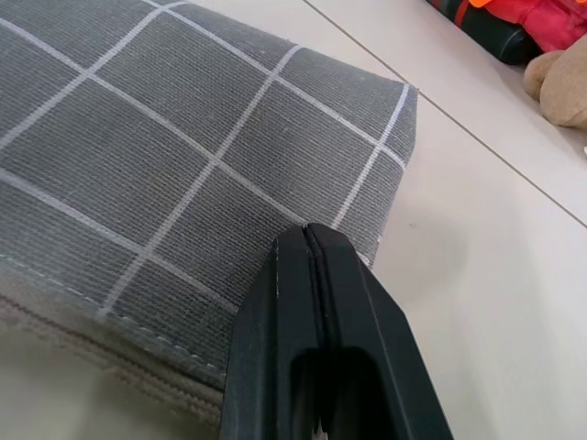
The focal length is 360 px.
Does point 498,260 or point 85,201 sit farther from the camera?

Point 498,260

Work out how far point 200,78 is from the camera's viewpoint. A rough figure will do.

11 cm

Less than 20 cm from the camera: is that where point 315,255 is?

Yes

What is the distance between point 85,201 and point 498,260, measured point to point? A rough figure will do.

14 cm

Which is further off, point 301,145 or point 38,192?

Point 301,145

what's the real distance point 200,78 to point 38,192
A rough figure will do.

5 cm

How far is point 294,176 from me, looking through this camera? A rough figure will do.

10 cm

